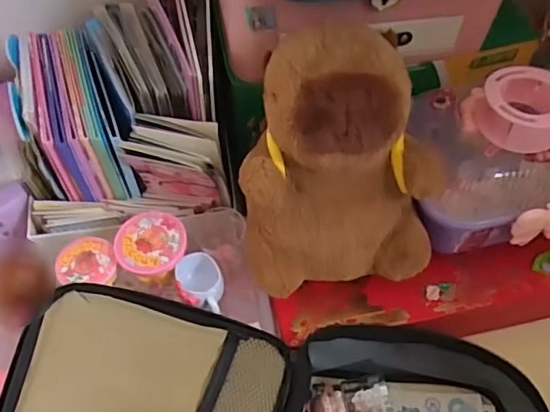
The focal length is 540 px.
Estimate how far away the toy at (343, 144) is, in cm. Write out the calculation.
Endpoints: (343, 24), (343, 281)
Physical size ≈ 20.9 cm
Apparent size = 281 - 24 = 257 px
Distance = focal length · physical size / apparent size = 540 · 20.9 / 257 = 43.9 cm
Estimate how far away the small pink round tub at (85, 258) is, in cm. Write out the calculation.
Endpoints: (54, 264), (117, 264)
Physical size ≈ 5.9 cm
Apparent size = 117 - 54 = 63 px
Distance = focal length · physical size / apparent size = 540 · 5.9 / 63 = 50.6 cm
